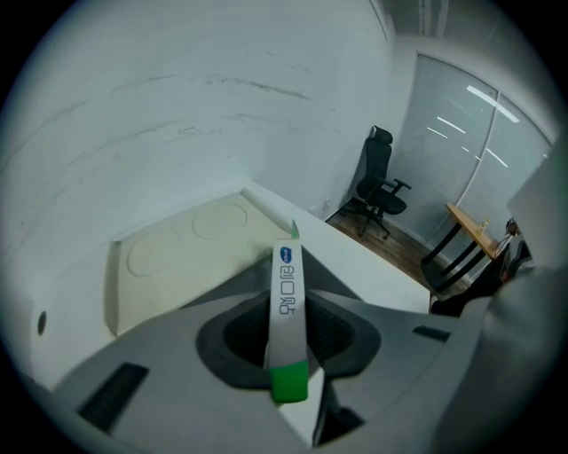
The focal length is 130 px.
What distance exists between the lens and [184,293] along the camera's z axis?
91 mm

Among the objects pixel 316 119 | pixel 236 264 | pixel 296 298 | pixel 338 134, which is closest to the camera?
pixel 296 298

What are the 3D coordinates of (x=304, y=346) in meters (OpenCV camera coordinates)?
(0.012, 0.077, 0.069)

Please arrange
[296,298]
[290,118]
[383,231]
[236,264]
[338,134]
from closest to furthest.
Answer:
[296,298] < [236,264] < [290,118] < [338,134] < [383,231]

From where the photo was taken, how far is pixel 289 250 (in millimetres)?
103

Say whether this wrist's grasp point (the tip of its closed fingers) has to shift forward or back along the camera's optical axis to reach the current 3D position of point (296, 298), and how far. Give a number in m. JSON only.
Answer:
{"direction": "back", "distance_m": 0.025}

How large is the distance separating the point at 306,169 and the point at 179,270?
2.099ft

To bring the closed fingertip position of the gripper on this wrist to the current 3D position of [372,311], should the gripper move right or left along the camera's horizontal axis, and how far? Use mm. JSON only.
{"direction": "right", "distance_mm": 38}

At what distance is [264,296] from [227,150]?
0.35 meters

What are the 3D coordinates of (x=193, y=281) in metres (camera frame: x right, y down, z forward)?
(-0.082, 0.048, 0.100)

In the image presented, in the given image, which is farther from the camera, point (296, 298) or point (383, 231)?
point (383, 231)

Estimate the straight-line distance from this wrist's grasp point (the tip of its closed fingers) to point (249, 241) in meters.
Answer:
0.07

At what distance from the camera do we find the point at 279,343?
0.07 m

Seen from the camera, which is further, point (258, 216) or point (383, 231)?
point (383, 231)

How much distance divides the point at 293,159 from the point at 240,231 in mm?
466

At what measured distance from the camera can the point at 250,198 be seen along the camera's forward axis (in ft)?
0.66

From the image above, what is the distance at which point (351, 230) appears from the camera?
1.39 m

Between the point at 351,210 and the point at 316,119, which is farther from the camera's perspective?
the point at 351,210

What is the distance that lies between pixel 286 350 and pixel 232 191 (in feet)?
1.13

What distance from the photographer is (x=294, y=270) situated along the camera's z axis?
0.10 meters

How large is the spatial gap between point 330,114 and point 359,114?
0.45m

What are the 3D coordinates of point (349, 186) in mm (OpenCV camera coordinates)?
(695, -455, 1378)

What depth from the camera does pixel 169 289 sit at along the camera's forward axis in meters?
0.09

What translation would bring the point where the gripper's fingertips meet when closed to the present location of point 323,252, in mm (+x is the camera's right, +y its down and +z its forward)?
(52, -12, 103)

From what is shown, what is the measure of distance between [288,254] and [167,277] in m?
0.12

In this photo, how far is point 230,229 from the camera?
15.0 cm

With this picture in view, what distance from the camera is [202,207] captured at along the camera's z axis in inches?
6.88
